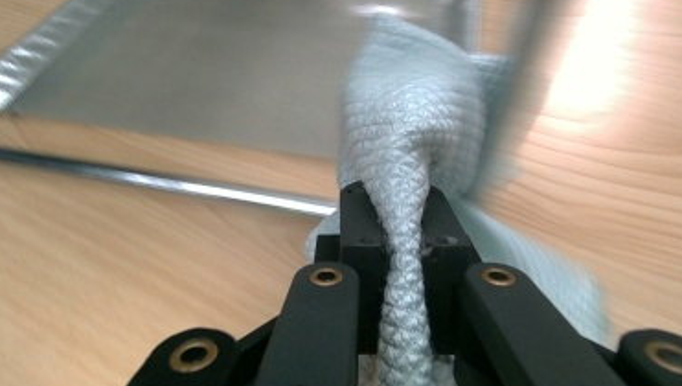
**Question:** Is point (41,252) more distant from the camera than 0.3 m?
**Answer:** nope

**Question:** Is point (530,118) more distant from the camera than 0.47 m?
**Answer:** nope

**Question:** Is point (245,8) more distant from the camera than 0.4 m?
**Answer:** nope

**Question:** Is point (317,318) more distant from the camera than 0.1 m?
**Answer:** nope

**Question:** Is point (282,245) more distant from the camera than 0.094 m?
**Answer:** yep

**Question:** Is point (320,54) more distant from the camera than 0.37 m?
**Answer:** nope

